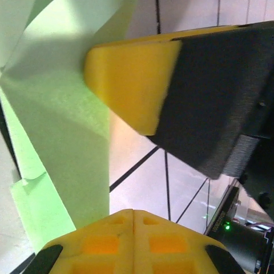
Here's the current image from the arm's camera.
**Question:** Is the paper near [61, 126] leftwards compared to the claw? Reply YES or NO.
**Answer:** YES.

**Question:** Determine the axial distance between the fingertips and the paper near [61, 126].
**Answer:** 13 millimeters.

